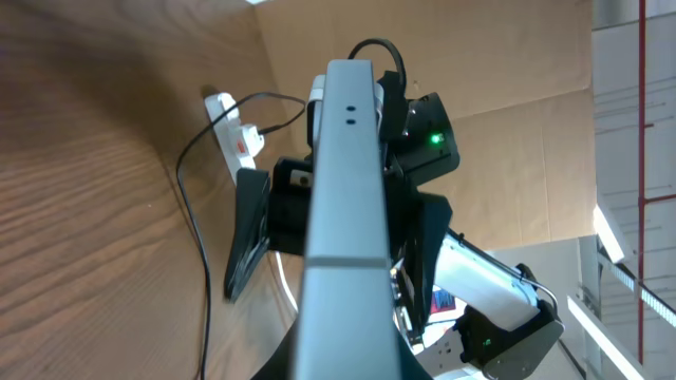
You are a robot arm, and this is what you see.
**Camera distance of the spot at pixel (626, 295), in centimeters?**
~346.5 centimeters

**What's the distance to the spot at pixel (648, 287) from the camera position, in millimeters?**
~3295 millimeters

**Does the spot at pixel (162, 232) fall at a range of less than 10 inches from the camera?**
no

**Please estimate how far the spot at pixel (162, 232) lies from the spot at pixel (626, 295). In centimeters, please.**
~450.1 centimeters

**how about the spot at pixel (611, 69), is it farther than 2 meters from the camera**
yes

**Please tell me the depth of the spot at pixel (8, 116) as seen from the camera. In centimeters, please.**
~24.9 centimeters

